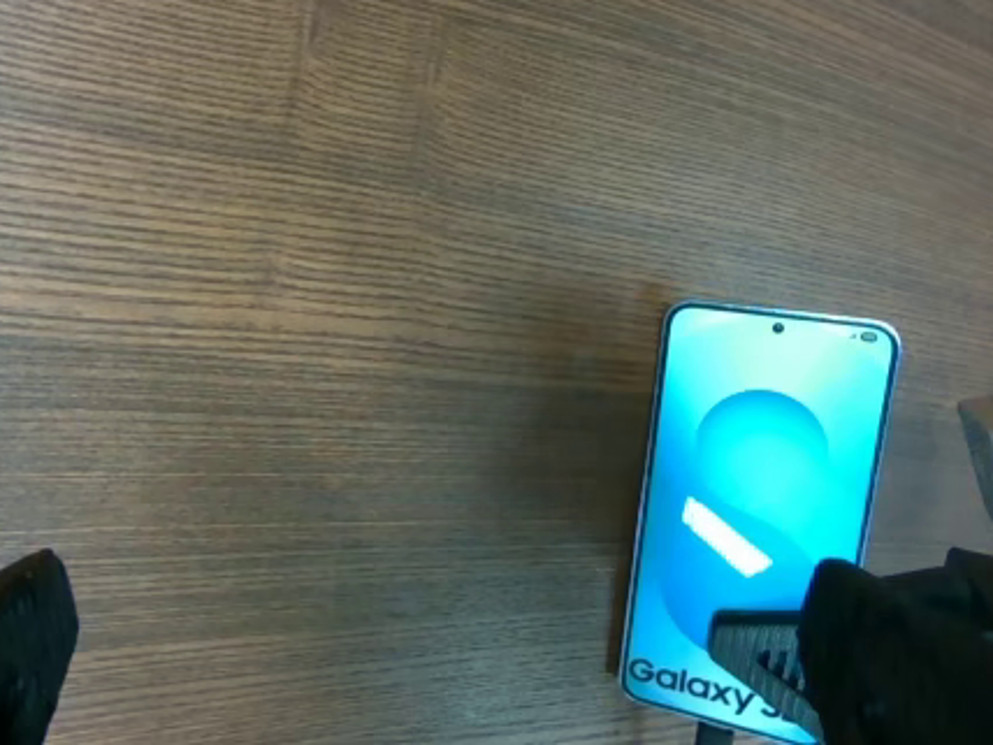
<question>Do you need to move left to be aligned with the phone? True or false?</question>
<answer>False.</answer>
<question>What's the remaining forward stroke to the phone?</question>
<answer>11.5 cm.</answer>
